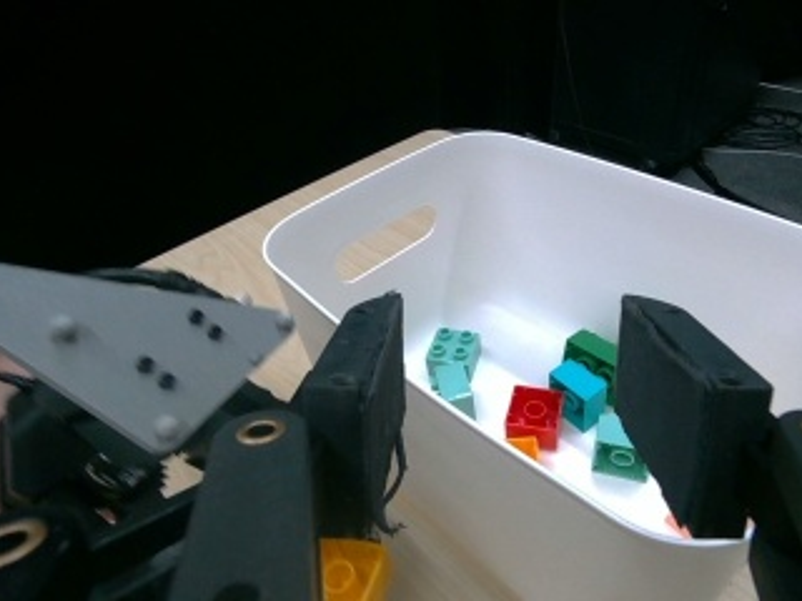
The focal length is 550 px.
A grasp on the red brick @ column 535, row 416 requires a jaw opening of about 3.2 centimeters.
As the crow flies, the red brick @ column 535, row 416 to the teal brick @ column 452, row 351 is 8.0 centimeters.
In the real scene, the blue brick @ column 577, row 391 and the green brick @ column 592, row 351 are separated by 3.4 centimeters, point to point.
